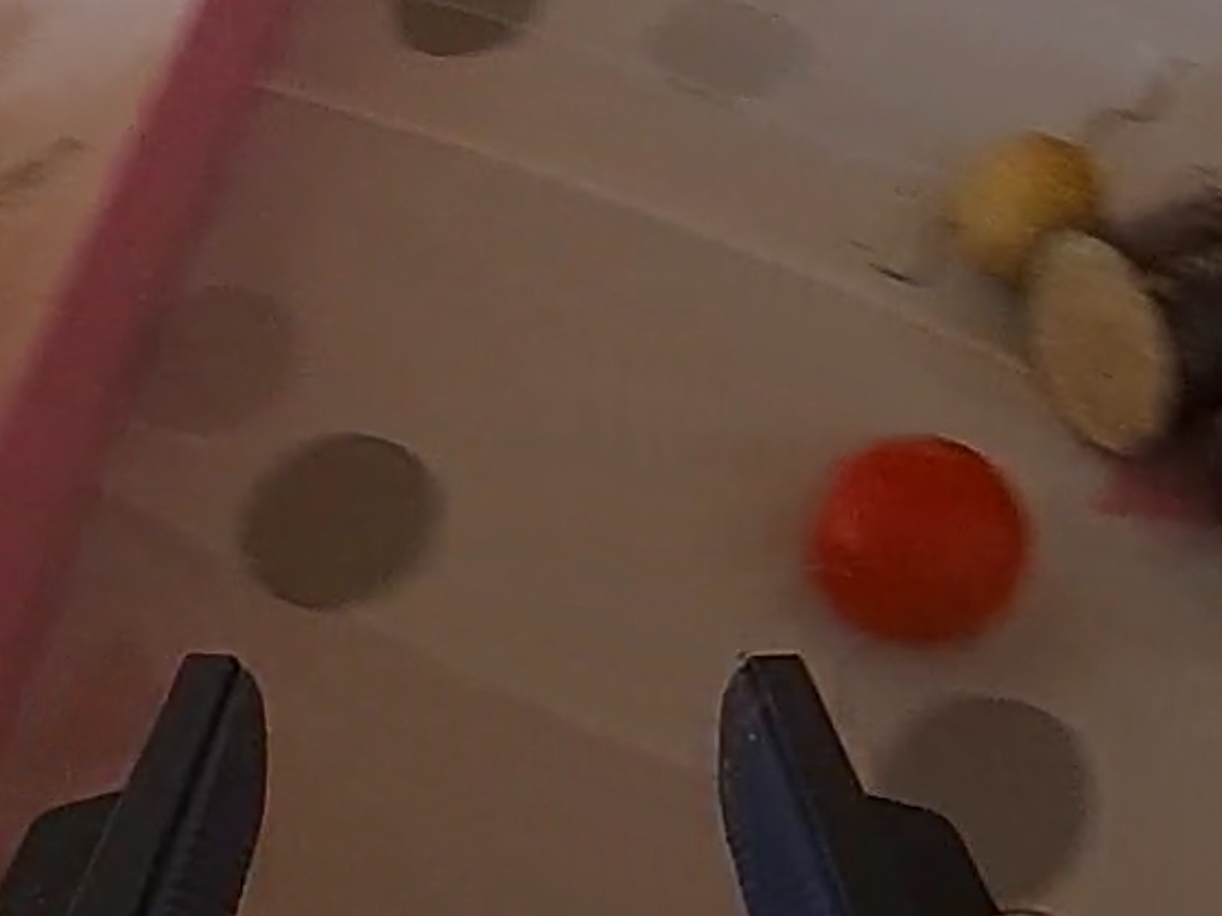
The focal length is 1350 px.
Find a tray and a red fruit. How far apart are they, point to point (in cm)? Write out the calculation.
Tray: at (14, 12), depth: about 29.8 cm
Red fruit: at (925, 536), depth: about 17.0 cm
Offset across the image: about 19.8 cm
Depth offset = 29.8 - 17.0 = 12.8 cm
Straight-line distance = sqrt(offset across the image^2 + depth offset^2) = sqrt(19.8^2 + 12.8^2) = 23.6 cm
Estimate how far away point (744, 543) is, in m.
0.193
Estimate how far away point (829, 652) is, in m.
0.181
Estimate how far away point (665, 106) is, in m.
0.250
